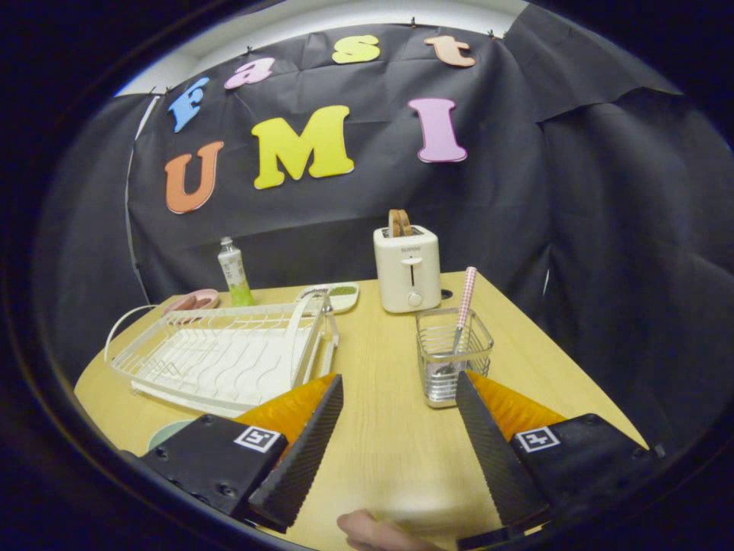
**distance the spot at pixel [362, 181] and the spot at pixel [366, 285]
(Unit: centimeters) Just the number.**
36.4

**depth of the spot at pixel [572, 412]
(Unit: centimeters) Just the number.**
14.9

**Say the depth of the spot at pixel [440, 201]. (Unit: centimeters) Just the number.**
71.3

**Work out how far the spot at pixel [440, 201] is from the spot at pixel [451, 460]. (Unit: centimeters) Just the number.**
74.3

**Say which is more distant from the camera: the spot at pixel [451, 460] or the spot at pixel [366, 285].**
spot at pixel [366, 285]

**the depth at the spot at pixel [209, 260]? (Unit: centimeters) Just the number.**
79.3

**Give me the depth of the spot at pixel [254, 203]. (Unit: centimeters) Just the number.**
74.1

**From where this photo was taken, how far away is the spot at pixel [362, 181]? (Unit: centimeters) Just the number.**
71.1

